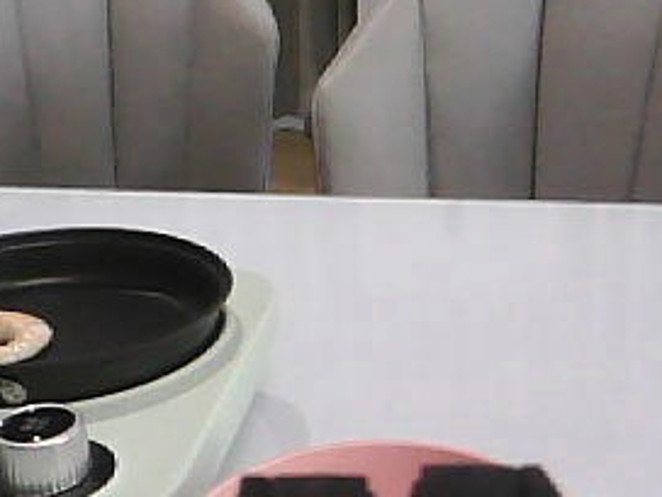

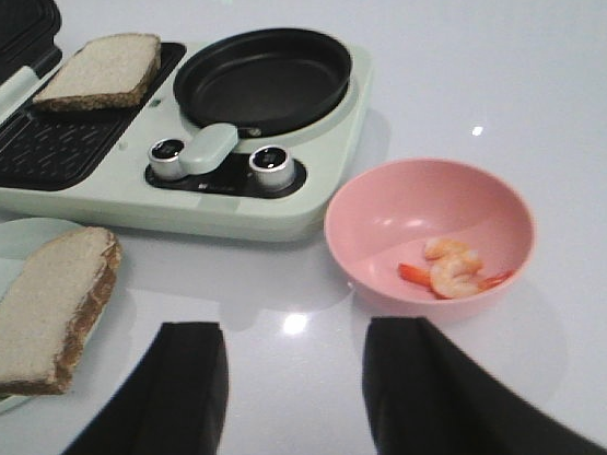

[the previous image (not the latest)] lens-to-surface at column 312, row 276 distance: 30.3 in
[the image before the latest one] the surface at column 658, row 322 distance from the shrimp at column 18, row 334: 14.3 in
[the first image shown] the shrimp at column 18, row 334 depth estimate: 20.7 in
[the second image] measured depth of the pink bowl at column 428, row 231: 16.1 in
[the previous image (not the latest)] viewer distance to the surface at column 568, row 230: 33.2 in
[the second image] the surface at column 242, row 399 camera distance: 13.7 in
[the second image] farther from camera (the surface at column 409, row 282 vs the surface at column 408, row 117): the surface at column 408, row 117
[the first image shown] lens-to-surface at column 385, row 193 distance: 52.0 in
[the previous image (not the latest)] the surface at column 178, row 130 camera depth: 71.3 in
